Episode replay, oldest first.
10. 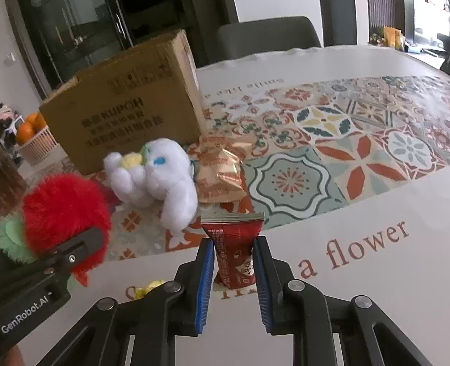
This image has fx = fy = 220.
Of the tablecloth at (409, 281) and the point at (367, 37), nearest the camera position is the tablecloth at (409, 281).
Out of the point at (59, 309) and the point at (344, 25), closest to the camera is the point at (59, 309).
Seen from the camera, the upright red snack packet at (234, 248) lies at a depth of 120 mm.
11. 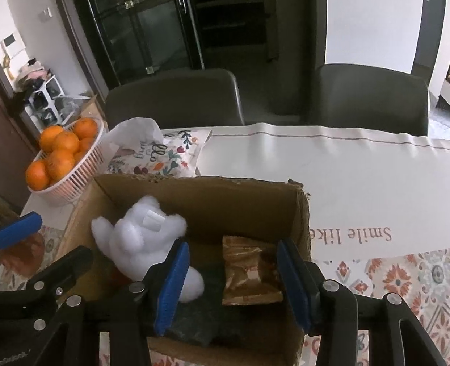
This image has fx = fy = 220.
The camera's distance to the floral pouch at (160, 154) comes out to 375 mm.
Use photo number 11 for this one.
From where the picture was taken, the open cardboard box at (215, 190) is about 204 mm away.
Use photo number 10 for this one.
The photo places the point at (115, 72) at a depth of 227 mm.
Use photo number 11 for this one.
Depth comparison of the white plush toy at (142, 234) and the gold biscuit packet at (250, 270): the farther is the gold biscuit packet.
